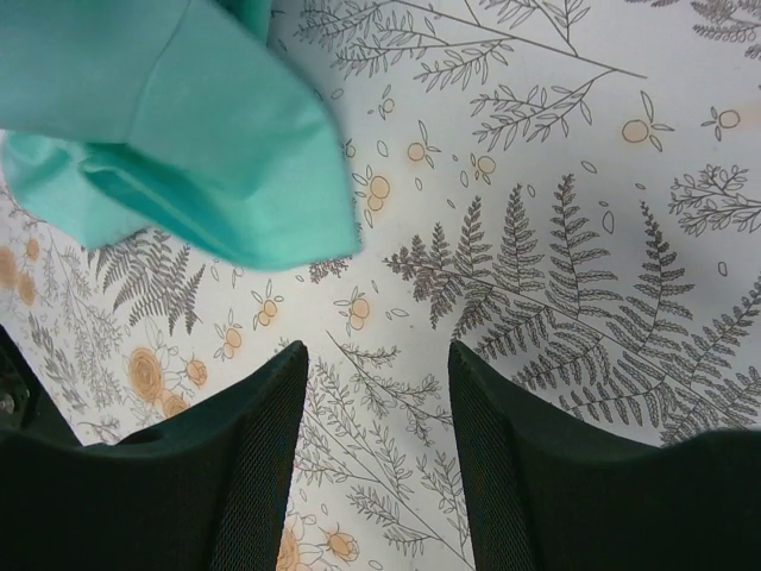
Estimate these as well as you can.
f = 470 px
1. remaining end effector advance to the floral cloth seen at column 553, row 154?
7.8 cm ahead.
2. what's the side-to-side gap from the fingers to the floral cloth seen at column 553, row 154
Probably 6.9 cm to the right.
